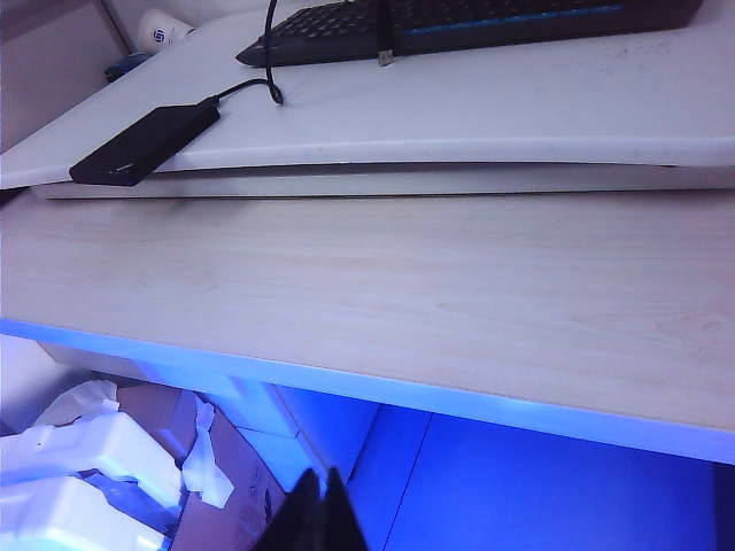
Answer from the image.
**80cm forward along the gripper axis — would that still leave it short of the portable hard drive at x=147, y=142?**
no

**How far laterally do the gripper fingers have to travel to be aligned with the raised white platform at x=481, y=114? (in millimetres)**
75mm right

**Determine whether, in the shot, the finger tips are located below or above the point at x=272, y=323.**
below

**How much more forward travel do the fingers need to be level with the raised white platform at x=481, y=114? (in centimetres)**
29.5cm

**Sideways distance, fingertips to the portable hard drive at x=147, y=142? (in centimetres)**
19.4cm left

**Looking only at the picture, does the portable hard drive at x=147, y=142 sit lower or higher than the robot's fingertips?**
higher

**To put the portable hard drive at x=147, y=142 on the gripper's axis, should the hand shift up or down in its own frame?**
down

